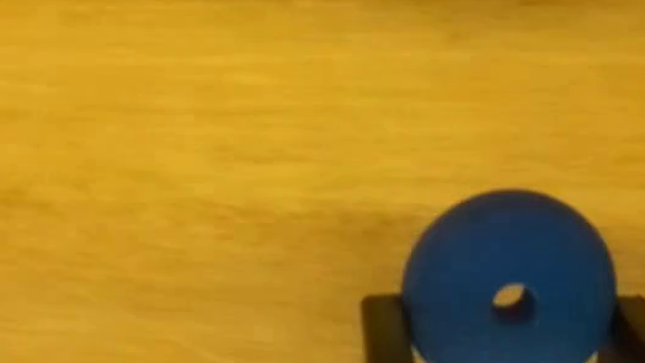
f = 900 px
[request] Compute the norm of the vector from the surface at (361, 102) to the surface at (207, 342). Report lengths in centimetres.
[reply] 8.0 cm
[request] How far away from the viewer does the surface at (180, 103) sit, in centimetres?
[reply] 22.8 cm
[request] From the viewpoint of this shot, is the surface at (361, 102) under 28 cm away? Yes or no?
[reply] Yes
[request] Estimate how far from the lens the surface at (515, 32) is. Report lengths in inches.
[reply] 8.3 in
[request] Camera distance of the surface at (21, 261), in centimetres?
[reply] 24.8 cm
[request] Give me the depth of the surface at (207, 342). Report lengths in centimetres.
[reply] 24.8 cm
